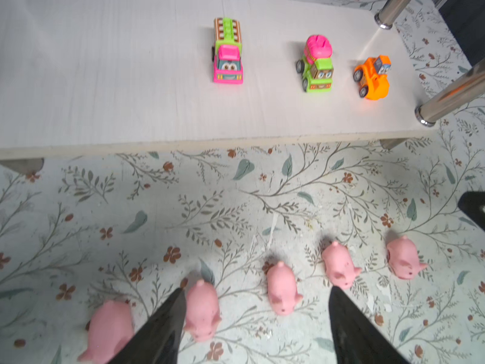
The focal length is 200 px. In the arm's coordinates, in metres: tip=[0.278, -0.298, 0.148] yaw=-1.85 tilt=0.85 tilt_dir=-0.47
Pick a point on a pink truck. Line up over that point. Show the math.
Pink truck: at (227, 60)
Going straight down, the gripper lands at: (228, 281)
Offset right in the picture ~ -0.018 m
Offset up in the picture ~ 0.181 m
Picture right, in the arm's axes = (cos(yaw), sin(yaw)) = (cos(-1.85), sin(-1.85)) = (-0.276, -0.961)
Picture up, in the arm's axes = (-sin(yaw), cos(yaw)) = (0.961, -0.276)
Move = offset right * picture right + offset up * picture up = -0.018 * (-0.276, -0.961) + 0.181 * (0.961, -0.276) = (0.179, -0.033) m
Target = tip + move = (0.278, -0.298) + (0.179, -0.033) = (0.457, -0.331) m
Length of the move = sqrt(0.179**2 + (-0.033)**2) = 0.182 m
Lined up before moving (within 0.02 m)? 0.182 >= 0.02, so no
